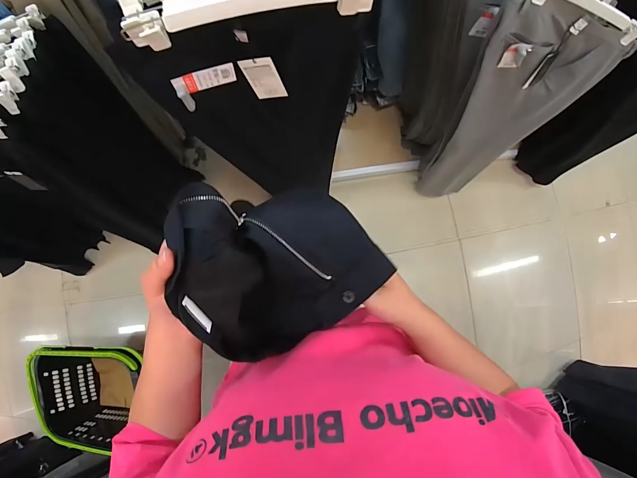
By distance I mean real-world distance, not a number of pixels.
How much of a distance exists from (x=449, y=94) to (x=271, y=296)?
74.5cm

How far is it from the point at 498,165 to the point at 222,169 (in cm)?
127.7

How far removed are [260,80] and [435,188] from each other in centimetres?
96.3

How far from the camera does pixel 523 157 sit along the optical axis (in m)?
1.466

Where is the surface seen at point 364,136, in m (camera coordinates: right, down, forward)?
(0.207, -0.451, 1.539)

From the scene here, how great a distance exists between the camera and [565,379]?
1.333m

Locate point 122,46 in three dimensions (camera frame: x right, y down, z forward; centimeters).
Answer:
(-24.6, -24.7, 36.1)

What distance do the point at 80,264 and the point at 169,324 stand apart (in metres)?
1.502

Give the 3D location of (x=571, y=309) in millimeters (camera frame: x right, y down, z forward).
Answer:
(1304, 357, 1482)

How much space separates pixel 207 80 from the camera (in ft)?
1.527

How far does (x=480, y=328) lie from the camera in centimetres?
141.8

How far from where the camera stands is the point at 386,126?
58.22 inches

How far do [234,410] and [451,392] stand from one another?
17.4 cm

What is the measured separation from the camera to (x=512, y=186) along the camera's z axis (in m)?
1.491

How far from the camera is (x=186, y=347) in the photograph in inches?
12.19

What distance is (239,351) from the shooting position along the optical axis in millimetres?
345

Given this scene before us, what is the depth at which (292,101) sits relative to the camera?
0.574 m
